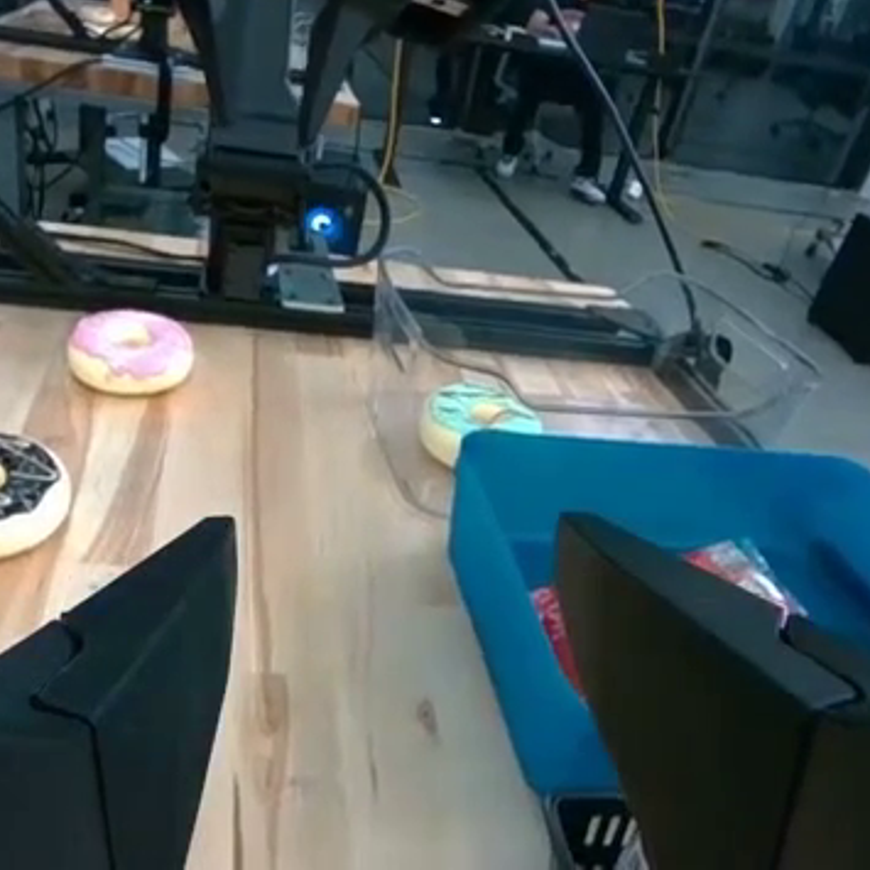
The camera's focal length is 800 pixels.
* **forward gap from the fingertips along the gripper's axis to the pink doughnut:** 41.3 centimeters
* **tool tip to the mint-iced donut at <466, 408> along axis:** 37.4 centimeters
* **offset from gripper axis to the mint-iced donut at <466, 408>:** right 6.8 centimeters; down 11.0 centimeters
